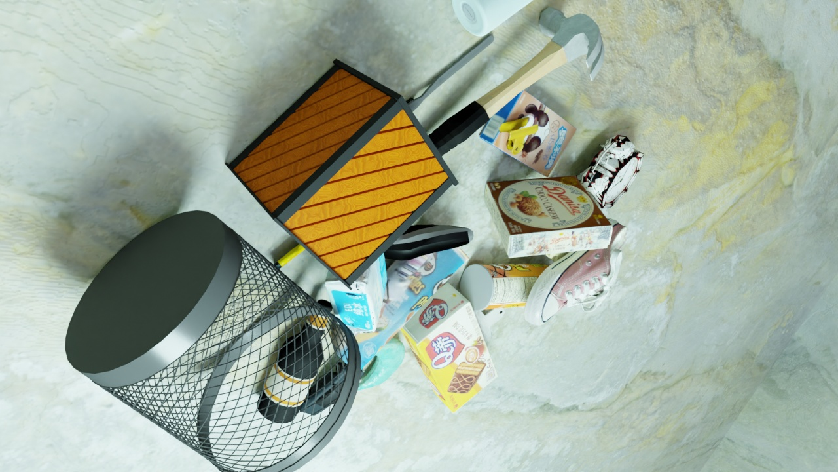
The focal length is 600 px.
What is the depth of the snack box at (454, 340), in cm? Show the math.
Edge pixels: (426, 302), (477, 393)
Physical size ≈ 17.6 cm
Apparent size = sqrt((477 - 426)^2 + (393 - 302)^2) = 104 px
Depth = focal length * physical size / apparent size = 600 * 17.6 / 104 = 101.5 cm
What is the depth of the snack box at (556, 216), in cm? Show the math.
Edge pixels: (493, 220), (603, 212)
Physical size ≈ 15.9 cm
Apparent size = sqrt((603 - 493)^2 + (220 - 212)^2) = 110 px
Depth = focal length * physical size / apparent size = 600 * 15.9 / 110 = 86.7 cm
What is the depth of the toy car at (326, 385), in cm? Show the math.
Edge pixels: (345, 363), (308, 414)
Physical size ≈ 9.5 cm
Apparent size = sqrt((345 - 308)^2 + (414 - 363)^2) = 63 px
Depth = focal length * physical size / apparent size = 600 * 9.5 / 63 = 90.5 cm
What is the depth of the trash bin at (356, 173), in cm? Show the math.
Edge pixels: (275, 221), (402, 98)
Physical size ≈ 19.8 cm
Apparent size = sqrt((402 - 275)^2 + (221 - 98)^2) = 177 px
Depth = focal length * physical size / apparent size = 600 * 19.8 / 177 = 67.1 cm
